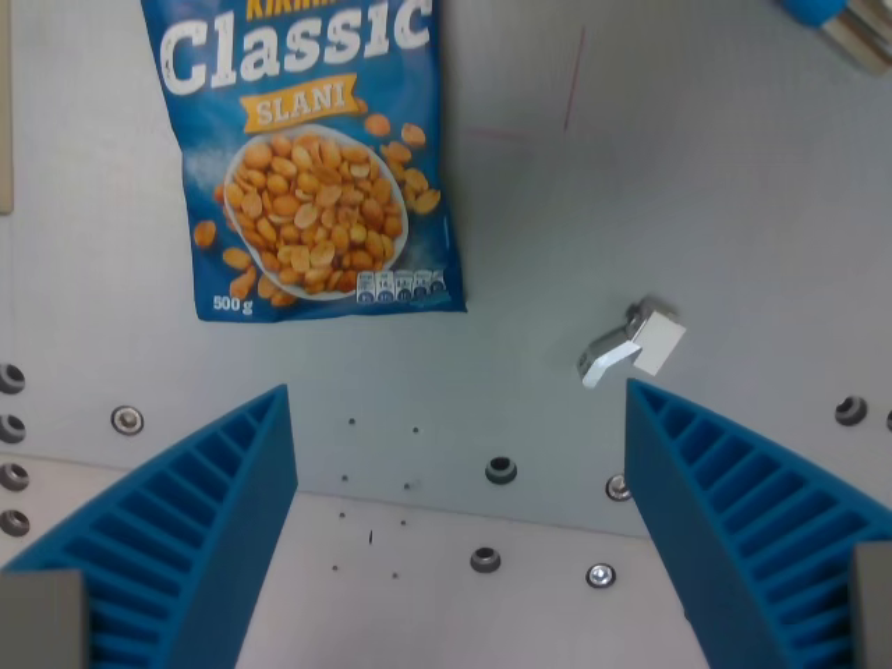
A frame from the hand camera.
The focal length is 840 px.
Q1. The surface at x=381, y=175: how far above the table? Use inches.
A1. Roughly 1.3 inches.

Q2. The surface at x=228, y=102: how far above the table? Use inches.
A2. Roughly 1.1 inches.

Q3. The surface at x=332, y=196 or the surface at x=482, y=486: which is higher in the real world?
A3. The surface at x=332, y=196.

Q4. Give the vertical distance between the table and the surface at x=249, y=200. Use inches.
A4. Roughly 1.0 inches.

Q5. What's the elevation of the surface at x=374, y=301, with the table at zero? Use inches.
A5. Roughly 1.1 inches.

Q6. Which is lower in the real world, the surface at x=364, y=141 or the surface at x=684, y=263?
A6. The surface at x=684, y=263.

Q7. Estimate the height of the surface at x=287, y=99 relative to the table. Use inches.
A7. Roughly 1.3 inches.

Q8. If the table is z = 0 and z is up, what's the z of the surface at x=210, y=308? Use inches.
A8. Roughly 0.7 inches.

